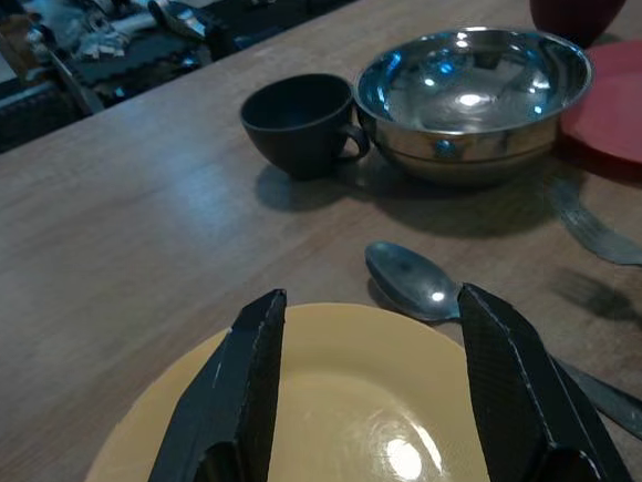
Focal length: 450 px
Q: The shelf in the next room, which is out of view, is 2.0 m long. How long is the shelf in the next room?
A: The shelf in the next room is 2.0 m long.
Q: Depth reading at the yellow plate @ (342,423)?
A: roughly 234 mm
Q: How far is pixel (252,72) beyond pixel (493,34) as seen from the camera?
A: roughly 211 mm
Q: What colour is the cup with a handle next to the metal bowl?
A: Black or dark grey
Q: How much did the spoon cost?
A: Can't tell from the photo
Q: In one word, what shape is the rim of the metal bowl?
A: Round
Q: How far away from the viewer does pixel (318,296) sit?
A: roughly 304 mm
